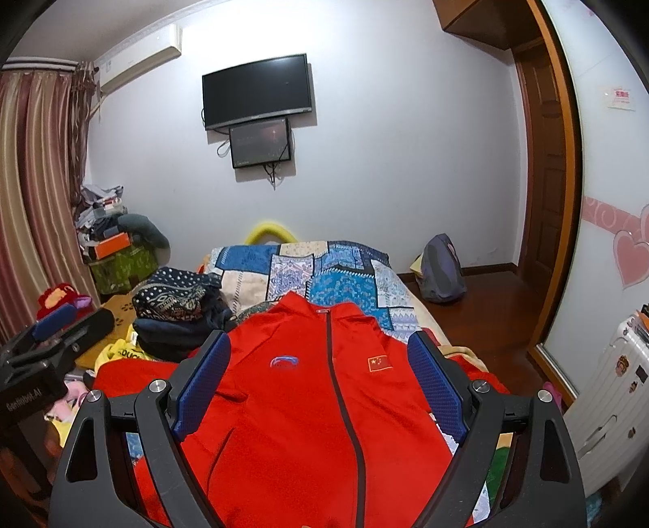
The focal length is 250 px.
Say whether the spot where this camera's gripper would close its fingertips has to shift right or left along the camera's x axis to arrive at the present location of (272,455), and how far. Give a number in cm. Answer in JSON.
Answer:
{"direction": "left", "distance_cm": 5.8}

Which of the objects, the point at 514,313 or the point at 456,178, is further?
the point at 456,178

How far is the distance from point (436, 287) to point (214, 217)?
162.4cm

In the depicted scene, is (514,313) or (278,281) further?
(514,313)

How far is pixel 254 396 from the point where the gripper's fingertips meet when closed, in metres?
0.313

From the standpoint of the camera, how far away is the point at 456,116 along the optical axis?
4.467 feet

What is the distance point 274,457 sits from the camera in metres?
0.251

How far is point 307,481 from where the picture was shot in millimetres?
219

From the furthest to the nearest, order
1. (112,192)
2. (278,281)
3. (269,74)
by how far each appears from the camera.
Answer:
(112,192) → (269,74) → (278,281)

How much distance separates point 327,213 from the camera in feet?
5.545

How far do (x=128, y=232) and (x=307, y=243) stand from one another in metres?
1.344

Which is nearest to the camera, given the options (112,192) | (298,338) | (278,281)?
(298,338)

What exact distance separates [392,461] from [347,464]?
6.4 centimetres

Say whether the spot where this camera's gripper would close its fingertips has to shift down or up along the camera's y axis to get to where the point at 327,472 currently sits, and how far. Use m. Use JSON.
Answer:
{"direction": "down", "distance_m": 0.216}

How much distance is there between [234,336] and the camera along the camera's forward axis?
0.599 m

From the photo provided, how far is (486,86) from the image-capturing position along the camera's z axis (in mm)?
1218

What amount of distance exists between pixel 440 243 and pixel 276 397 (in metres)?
1.561

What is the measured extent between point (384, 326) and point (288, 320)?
259 millimetres

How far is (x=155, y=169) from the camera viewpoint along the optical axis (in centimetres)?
154.0

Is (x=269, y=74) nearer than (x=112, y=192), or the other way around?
(x=269, y=74)

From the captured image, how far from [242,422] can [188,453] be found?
101 mm

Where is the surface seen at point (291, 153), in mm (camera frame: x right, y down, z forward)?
(-163, -735, 1483)

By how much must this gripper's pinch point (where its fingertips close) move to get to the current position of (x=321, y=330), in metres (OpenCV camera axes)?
(0.012, 0.112, 0.459)

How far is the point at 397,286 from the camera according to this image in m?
0.821

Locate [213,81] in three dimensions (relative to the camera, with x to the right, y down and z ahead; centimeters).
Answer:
(-69.6, -126.2, 124.4)

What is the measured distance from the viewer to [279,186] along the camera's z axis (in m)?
1.617

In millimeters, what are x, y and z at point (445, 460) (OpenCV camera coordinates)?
(182, 271, 238)
